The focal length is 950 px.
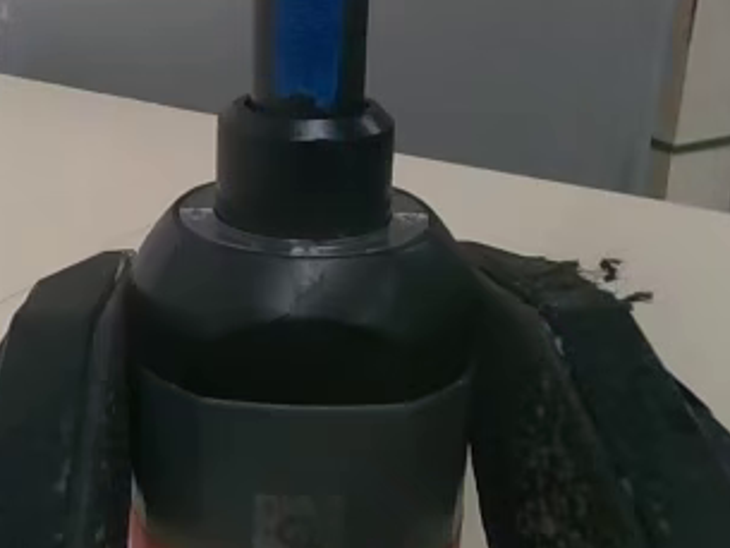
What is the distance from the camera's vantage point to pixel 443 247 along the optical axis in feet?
0.288

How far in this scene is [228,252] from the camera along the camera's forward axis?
0.081 m

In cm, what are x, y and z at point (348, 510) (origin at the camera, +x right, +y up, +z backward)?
(-0.2, -2.0, -8.3)

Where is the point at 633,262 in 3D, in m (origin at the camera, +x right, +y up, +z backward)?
(0.125, 0.006, -0.473)

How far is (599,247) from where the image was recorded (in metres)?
0.486

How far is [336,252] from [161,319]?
0.64 inches

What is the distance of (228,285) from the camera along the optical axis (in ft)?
0.261

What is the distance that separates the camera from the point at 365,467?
8.2 centimetres

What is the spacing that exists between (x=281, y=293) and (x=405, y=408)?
0.048 ft

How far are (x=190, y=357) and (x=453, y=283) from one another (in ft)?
0.079

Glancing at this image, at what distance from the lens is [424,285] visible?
8.3 cm

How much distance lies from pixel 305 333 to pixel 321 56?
0.076 feet

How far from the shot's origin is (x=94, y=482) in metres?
0.066

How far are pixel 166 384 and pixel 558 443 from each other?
32mm

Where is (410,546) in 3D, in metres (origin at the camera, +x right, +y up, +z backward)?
(0.004, -0.024, -0.088)

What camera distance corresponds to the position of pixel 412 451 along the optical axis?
8.5 centimetres

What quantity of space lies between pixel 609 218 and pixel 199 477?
18.22 inches

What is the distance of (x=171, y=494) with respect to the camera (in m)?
0.086
